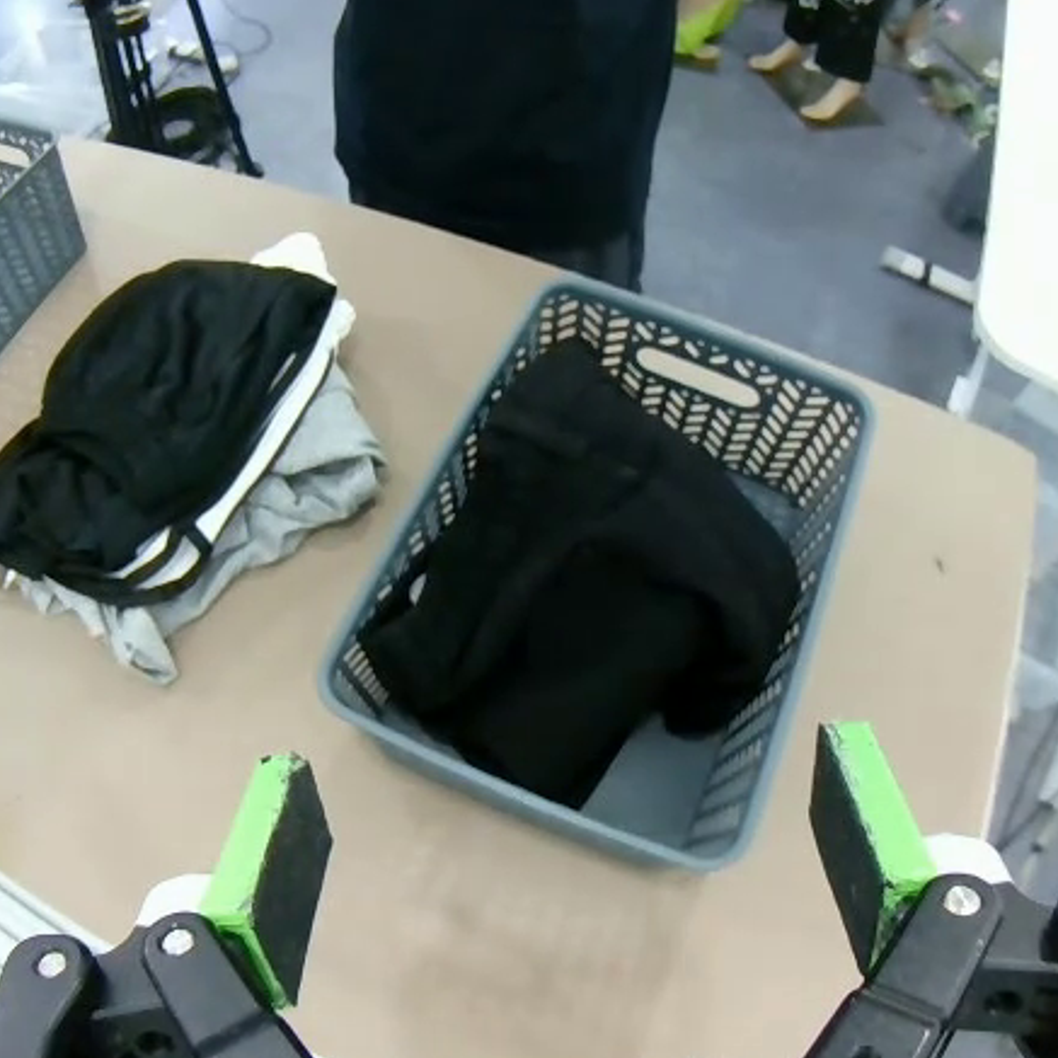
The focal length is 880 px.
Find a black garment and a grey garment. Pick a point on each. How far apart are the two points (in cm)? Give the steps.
Black garment: pixel (611, 587), depth ≈ 43.2 cm
Grey garment: pixel (320, 483), depth ≈ 55.6 cm
Offset in the image plane ≈ 19.9 cm
Depth offset = 55.6 - 43.2 = 12.4 cm
Straight-line distance = √(offset in the image plane² + depth offset²) = √(19.9² + 12.4²) = 23.4 cm
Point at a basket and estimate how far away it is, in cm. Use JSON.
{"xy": [681, 802], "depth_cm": 51.6}
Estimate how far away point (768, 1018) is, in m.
0.465
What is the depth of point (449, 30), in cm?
66.6
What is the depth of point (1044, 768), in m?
1.490
